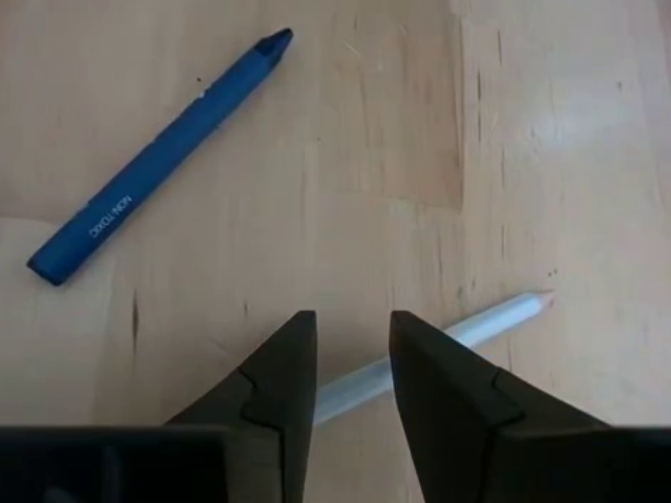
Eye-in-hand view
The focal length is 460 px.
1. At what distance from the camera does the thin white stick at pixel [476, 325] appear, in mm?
127
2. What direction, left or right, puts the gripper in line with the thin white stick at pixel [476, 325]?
right
